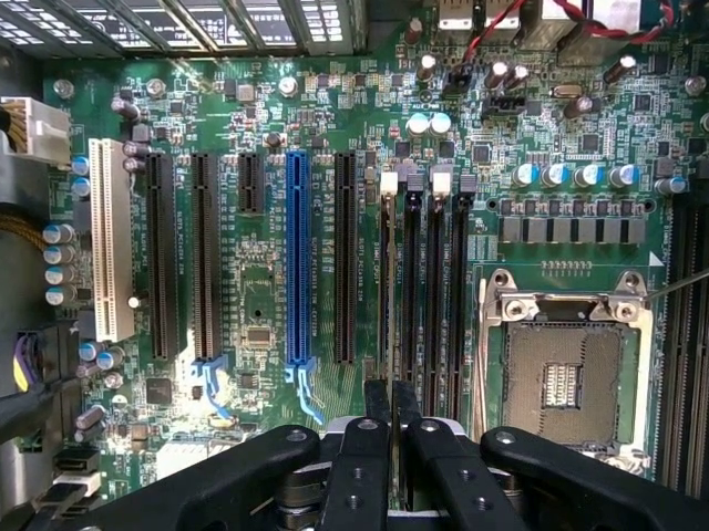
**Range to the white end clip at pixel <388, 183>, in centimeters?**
It's 17.4 centimeters away.

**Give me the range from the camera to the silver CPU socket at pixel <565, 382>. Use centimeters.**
Somewhere near 19.1 centimeters.

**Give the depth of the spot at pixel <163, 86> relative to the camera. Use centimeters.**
18.7 centimeters.

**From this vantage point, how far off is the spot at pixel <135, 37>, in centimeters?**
18.7 centimeters or so.

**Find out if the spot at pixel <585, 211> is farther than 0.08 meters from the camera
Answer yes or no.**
yes

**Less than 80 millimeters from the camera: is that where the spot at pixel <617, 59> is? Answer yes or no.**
no

